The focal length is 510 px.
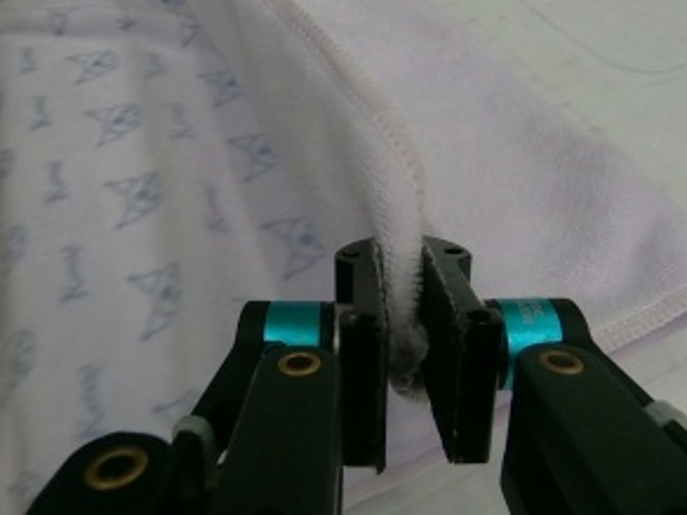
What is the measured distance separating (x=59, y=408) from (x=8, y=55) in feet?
0.732

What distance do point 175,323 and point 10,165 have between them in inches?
5.00

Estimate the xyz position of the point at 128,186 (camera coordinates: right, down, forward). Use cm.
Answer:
(-9.3, -3.1, 22.2)

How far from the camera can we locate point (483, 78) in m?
0.241

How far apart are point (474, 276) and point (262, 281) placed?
0.251ft

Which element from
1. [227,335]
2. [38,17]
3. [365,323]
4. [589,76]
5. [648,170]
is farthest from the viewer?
[38,17]

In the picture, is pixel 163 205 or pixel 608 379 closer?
pixel 608 379

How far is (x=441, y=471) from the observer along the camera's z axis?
0.479 ft

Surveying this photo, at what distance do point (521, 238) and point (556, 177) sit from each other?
0.035 meters

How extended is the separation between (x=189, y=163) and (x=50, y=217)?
0.203ft

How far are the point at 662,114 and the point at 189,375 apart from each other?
221 mm

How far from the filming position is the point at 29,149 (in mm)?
241

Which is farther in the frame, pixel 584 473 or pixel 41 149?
pixel 41 149

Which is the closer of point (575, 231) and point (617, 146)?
point (575, 231)

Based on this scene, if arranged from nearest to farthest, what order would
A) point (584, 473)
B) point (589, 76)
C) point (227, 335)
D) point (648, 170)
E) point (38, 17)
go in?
1. point (584, 473)
2. point (227, 335)
3. point (648, 170)
4. point (589, 76)
5. point (38, 17)

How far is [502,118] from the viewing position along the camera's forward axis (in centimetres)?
22.5

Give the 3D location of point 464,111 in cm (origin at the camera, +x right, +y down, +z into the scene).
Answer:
(5.4, -6.5, 22.9)

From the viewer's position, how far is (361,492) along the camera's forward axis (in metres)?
0.144

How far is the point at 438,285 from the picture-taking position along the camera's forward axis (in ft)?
0.311

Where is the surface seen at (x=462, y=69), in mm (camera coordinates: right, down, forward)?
(57, -90, 246)

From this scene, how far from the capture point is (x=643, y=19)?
25.8 cm

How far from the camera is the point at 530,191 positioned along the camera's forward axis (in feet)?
0.659

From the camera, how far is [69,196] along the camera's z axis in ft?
0.726
